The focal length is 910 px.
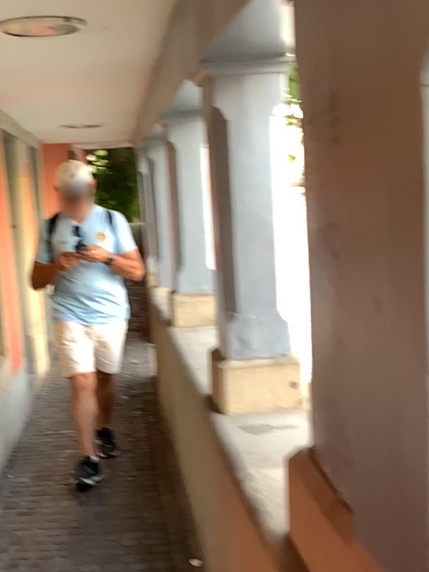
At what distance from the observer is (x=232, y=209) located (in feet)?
9.84

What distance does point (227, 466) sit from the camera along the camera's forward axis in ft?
8.77

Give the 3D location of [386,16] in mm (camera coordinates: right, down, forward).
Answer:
(196, -308, 1114)

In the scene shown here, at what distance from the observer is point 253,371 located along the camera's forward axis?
10.1 ft

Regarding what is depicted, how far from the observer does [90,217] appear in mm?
4703

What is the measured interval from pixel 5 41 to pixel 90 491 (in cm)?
208

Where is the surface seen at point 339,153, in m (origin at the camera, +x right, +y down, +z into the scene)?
(0.19, -0.20, 1.43)

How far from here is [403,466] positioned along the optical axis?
1.16 m

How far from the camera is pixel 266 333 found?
3.02 metres

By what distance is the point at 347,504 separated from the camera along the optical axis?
5.00ft

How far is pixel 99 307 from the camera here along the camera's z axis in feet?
15.3

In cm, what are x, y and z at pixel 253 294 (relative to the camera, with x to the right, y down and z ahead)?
(13, 3, 306)

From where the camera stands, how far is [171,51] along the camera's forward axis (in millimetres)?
4448
